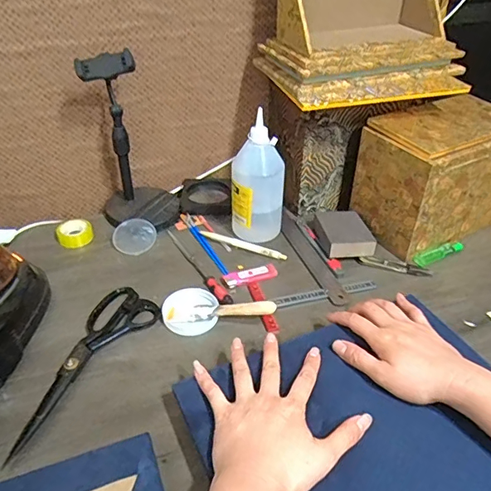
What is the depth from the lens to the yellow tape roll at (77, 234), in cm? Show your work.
Edges: (55, 234), (94, 234)
Actual size across the view ≈ 6.0 cm
Size in the image = 94 − 55 = 39 px
Focal length ≈ 470 px
Distance from the camera = focal length × actual size / size in the image = 470 × 6.0 / 39 = 72.3 cm
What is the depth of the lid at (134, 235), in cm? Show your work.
Edges: (111, 237), (156, 237)
Actual size across the view ≈ 6.9 cm
Size in the image = 156 − 111 = 45 px
Distance from the camera = focal length × actual size / size in the image = 470 × 6.9 / 45 = 72.1 cm
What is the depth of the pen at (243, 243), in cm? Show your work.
Edges: (199, 231), (287, 258)
Actual size across the view ≈ 13.9 cm
Size in the image = √((287 − 199)² + (258 − 231)²) = 92 px
Distance from the camera = focal length × actual size / size in the image = 470 × 13.9 / 92 = 71.0 cm
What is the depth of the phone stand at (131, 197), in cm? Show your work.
Edges: (124, 48), (160, 231)
Actual size across the view ≈ 28.6 cm
Size in the image = √((160 − 124)² + (231 − 48)²) = 187 px
Distance from the camera = focal length × actual size / size in the image = 470 × 28.6 / 187 = 71.9 cm
